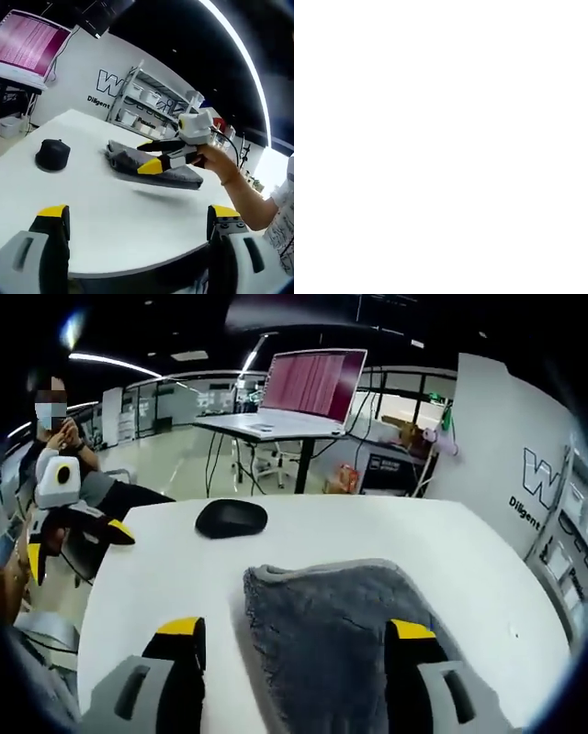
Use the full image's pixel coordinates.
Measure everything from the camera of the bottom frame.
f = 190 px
what is distance of the white worktop near (367, 533) to the camera
In mm, please. Return JSON.
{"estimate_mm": 316}
what is distance of the laptop near (313, 384) to the camera
In mm, please. Return JSON.
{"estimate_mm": 438}
what is distance of pixel (423, 469) to the camera
In mm, please. Return JSON.
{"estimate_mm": 1904}
what is distance of pixel (181, 634) to the camera
In mm, please. Return JSON.
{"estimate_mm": 73}
what is distance of pixel (154, 570) to the camera
In mm, please. Return JSON.
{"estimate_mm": 182}
what is distance of pixel (146, 600) to the camera
In mm, please. Return JSON.
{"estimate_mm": 149}
For the log: distance between the laptop near (313, 384) and the white worktop near (367, 533) (mm)? Return JSON.
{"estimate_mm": 445}
distance camera pixel (376, 415)
In mm, please. Return JSON.
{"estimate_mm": 3338}
